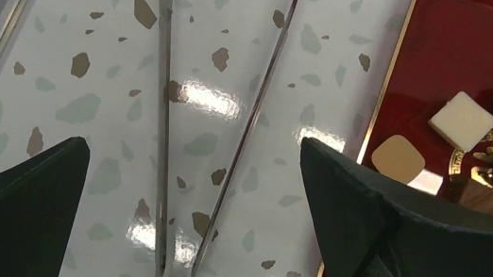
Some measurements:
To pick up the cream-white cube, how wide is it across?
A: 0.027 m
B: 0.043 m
A
